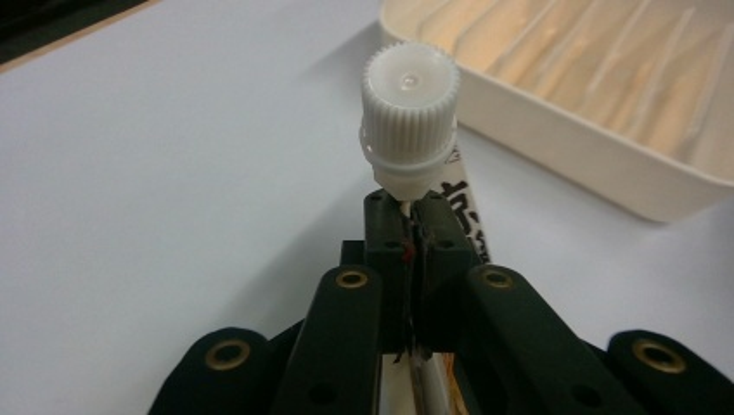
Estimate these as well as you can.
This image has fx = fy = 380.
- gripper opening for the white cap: 2.0 centimeters
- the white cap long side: 3.8 centimeters
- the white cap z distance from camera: 8.1 centimeters
